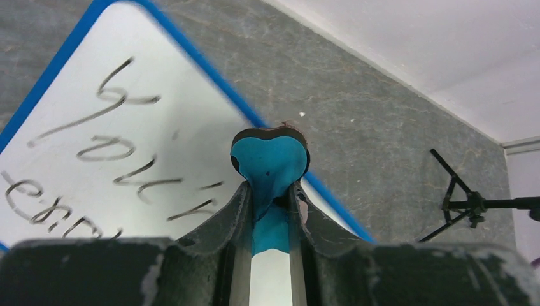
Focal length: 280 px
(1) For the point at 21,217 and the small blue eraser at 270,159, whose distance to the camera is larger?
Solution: the point at 21,217
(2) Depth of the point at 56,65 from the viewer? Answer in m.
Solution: 0.166 meters
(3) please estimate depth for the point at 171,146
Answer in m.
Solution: 0.176 meters
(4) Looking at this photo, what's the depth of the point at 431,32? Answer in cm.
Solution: 43.9 centimeters
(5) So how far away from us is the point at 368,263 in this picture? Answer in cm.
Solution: 3.2 centimeters
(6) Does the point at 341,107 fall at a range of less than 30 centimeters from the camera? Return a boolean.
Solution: false
